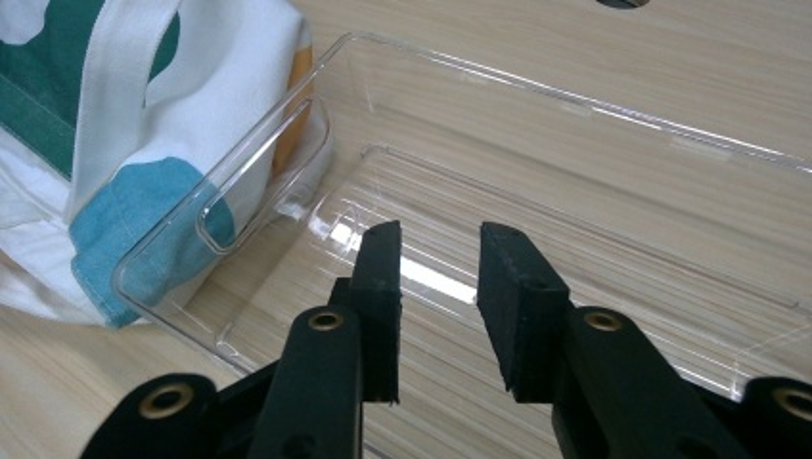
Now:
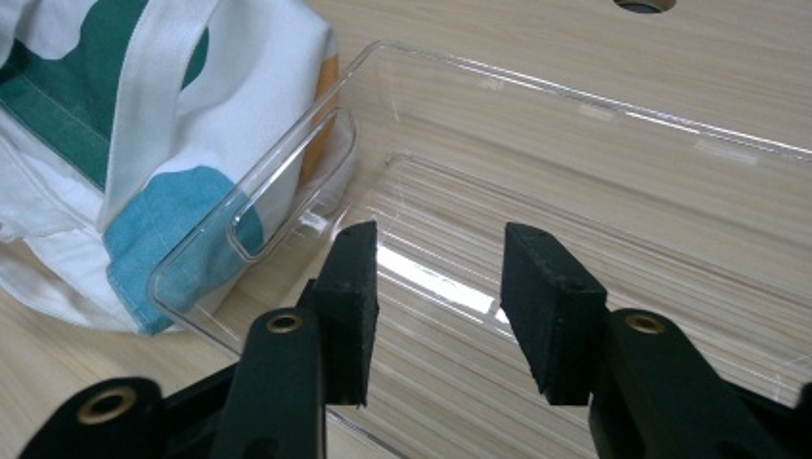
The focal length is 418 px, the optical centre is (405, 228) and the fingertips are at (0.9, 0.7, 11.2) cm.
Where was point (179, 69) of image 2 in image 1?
[146, 58]
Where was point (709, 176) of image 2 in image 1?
[675, 172]
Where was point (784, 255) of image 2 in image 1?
[743, 248]
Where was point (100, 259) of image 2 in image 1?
[66, 251]
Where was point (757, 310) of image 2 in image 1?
[716, 300]
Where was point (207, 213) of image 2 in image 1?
[175, 205]
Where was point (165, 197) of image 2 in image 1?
[133, 189]
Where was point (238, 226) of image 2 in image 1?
[207, 218]
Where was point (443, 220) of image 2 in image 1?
[418, 213]
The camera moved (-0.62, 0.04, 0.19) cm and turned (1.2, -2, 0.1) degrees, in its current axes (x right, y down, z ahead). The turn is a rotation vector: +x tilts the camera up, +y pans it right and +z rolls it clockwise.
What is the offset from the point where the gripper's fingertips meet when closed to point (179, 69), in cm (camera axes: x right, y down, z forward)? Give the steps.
Same point in image 1: (146, 58)
Lens distortion: small
Corrected for the turn = (146, 58) rotated by (-1.2, 2, -0.1) degrees = (167, 72)
Disparity in x = 167 - 179 = -12 px
Pixels from centre = 167 - 405 = -238 px
Depth = (focal length * move right - pixels from centre * move ahead) / disparity = (418 * (-0.62) - (-238) * 0.19) / (-12) = (-259.16 - (-45.22)) / (-12) = -213.94 / (-12) = 17.8 cm
Right of the camera = (x - centre x) * depth / focal length = (179 - 405) * 17.8 / 418 = -9.6 cm
Down from the camera = (y - centre y) * depth / focal length = (69 - 228) * 17.8 / 418 = -6.8 cm
Offset = (right, down, depth) - fingertips = (-9.6, -6.8, 17.8) - (0.9, 0.7, 11.2) = (-10.5, -7.5, 6.6) cm
Is that point where the fingertips would close? no
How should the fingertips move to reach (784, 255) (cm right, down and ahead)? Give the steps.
Same point in image 1: (743, 248)
Lens distortion: small
Corrected for the turn = (743, 248) rotated by (-1.2, 2, -0.1) degrees = (768, 257)
Disparity in x = 768 - 784 = -16 px
Pixels from centre = 768 - 405 = 363 px
Depth = (focal length * move right - pixels from centre * move ahead) / disparity = (418 * (-0.62) - 363 * 0.19) / (-16) = (-259.16 - 68.97) / (-16) = -328.13 / (-16) = 20.5 cm
Right of the camera: about 18.8 cm
Down from the camera: about 1.3 cm
Offset = (right, down, depth) - fingertips = (18.8, 1.3, 20.5) - (0.9, 0.7, 11.2) = (17.9, 0.6, 9.3) cm
Is that point where the fingertips would close? no
